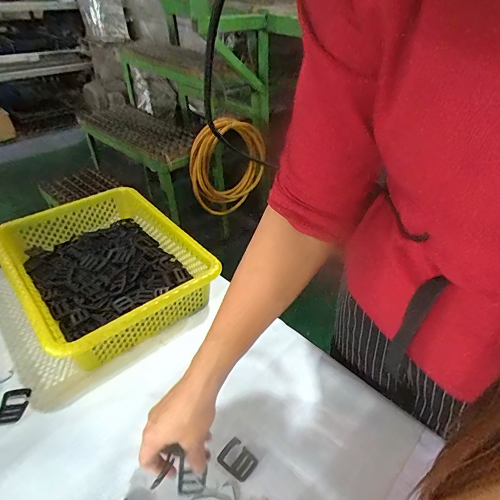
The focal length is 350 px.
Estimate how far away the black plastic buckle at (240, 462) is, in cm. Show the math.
Endpoints: (223, 447), (252, 472)
Physical size ≈ 4.6 cm
Size in pixels = √((252 - 223)² + (472 - 447)²) = 38 px
Depth = focal length × physical size / size in pixels = 350 × 4.6 / 38 = 42.4 cm
